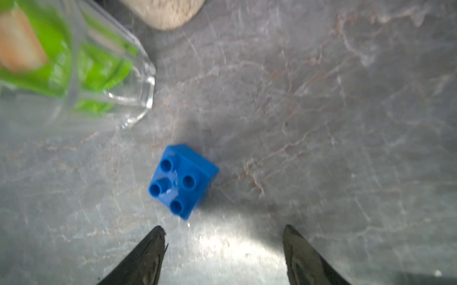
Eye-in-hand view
the blue brick at x=182, y=181 along-axis offset from fingertips (cm) = 0.8
claw alignment to the blue brick at x=182, y=181 (cm) = 2.3 left, then 3.0 up
